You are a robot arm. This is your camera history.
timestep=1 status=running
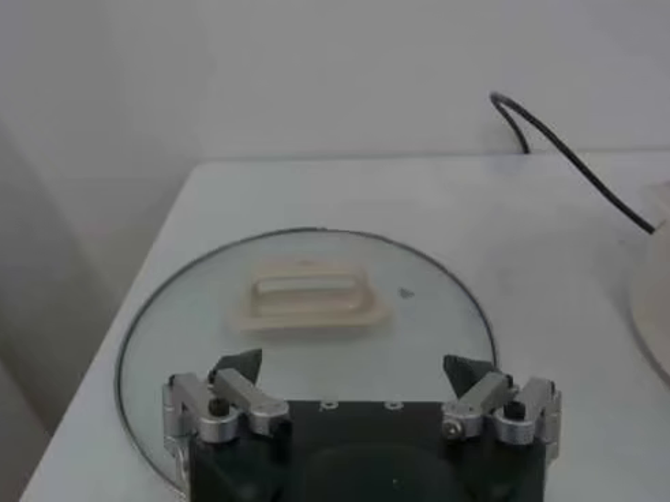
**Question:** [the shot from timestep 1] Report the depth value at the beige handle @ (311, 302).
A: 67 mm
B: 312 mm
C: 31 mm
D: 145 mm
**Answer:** B

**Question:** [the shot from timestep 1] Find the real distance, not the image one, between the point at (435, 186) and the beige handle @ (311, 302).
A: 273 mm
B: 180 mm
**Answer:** A

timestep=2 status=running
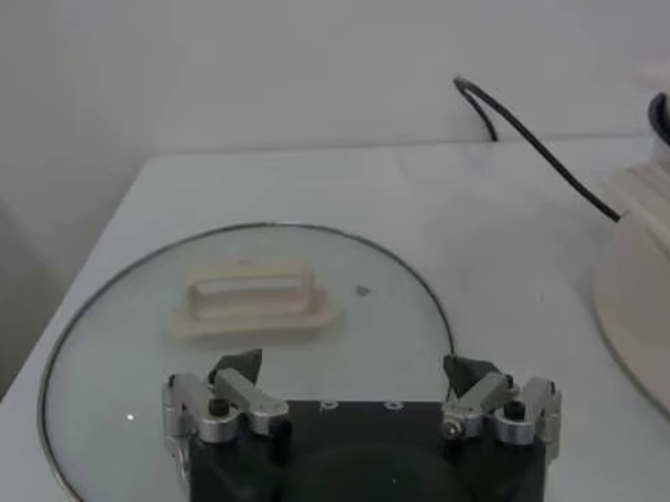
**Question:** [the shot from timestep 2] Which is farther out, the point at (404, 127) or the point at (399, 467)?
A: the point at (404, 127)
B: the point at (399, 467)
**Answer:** A

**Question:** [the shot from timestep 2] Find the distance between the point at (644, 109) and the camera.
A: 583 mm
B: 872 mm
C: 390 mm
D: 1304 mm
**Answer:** A

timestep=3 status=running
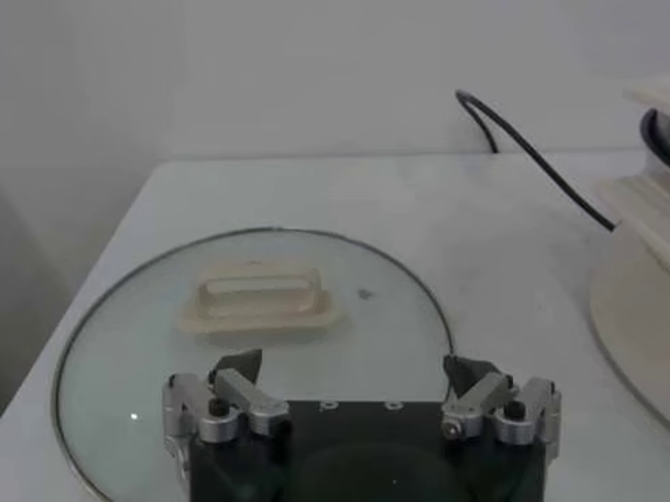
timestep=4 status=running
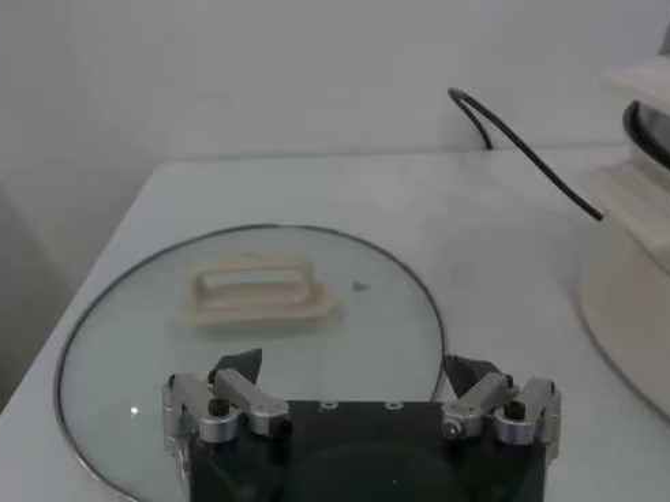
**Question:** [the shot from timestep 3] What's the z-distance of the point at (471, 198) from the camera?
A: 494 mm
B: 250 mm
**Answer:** A

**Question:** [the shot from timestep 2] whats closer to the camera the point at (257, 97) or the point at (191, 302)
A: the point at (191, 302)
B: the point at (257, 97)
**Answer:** A

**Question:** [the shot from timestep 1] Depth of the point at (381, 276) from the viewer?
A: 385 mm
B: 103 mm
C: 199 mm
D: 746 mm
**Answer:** A

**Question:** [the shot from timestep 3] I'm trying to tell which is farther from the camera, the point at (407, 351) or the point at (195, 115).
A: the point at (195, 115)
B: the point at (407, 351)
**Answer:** A

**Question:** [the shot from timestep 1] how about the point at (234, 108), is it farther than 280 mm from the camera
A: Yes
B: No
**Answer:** A

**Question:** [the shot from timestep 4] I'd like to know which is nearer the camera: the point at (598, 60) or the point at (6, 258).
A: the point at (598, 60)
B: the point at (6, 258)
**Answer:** A

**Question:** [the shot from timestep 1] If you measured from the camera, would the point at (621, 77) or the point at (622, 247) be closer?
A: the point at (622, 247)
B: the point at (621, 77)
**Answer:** A

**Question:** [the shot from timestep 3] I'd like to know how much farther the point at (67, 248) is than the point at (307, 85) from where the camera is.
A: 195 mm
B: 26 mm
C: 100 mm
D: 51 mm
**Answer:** C

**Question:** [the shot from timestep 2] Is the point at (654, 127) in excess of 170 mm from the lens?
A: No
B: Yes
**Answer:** B

